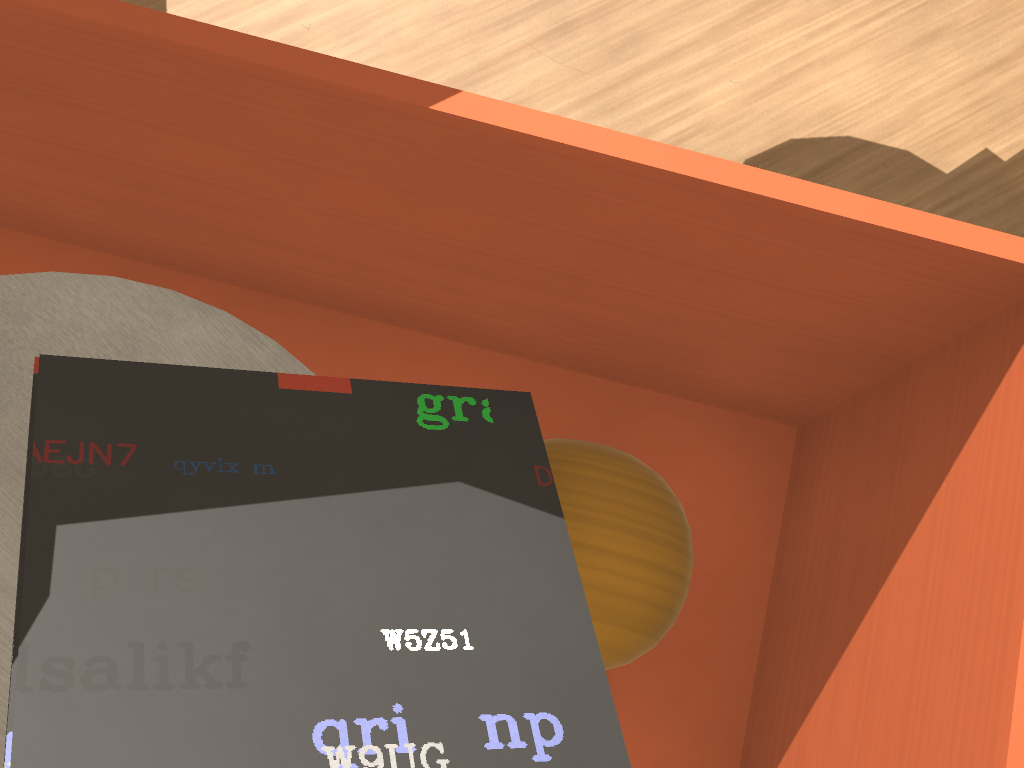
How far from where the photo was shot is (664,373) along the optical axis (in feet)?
1.279

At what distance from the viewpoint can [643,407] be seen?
0.411 m

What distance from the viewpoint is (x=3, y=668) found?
0.304 metres

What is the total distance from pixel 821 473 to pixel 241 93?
0.216 m

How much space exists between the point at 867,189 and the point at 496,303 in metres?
0.166

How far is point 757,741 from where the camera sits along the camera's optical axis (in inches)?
14.80

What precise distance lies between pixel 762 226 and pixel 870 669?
4.67 inches

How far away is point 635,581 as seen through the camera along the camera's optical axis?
12.91 inches

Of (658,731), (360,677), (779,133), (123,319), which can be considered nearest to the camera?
(360,677)

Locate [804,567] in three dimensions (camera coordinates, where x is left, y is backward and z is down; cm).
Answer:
(-9.1, -37.3, 5.7)

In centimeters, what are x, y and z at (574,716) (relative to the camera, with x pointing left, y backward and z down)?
(-1.4, -26.9, 7.4)

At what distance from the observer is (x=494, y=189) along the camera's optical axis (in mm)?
279

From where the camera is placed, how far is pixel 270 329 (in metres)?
0.404

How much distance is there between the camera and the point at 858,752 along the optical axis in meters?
0.298

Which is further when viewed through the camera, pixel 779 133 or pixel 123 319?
pixel 779 133

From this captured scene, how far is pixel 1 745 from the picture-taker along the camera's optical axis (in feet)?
0.980

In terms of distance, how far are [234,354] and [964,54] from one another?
302 millimetres

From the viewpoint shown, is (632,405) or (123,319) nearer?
(123,319)

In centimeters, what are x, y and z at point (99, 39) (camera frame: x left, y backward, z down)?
(8.6, -25.1, -7.2)

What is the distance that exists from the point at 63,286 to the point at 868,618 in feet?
0.769

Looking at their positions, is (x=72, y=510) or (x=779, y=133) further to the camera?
(x=779, y=133)

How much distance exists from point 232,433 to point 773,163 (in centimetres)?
24.2

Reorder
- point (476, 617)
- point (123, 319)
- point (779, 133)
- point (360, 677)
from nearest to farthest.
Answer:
point (360, 677)
point (476, 617)
point (123, 319)
point (779, 133)
